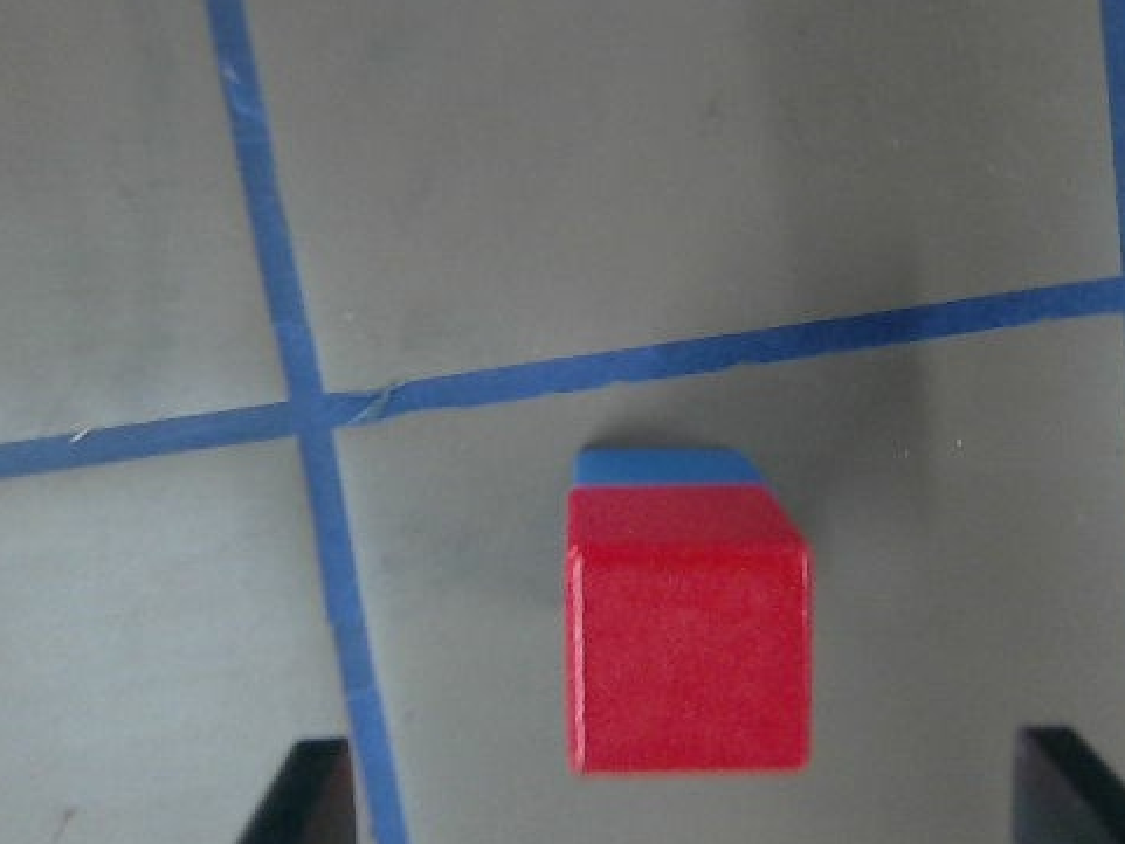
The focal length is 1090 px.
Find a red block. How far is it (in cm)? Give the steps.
Position in the image: (688, 576)
Edges: (567, 627), (808, 627)
Size in pixels = 808 - 567 = 241 px
True size ~ 4.7 cm
Depth = focal length * true size / size in pixels = 1090 * 4.7 / 241 = 21.3 cm
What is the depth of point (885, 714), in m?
0.321
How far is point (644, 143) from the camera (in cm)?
29.4
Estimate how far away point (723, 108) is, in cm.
29.3
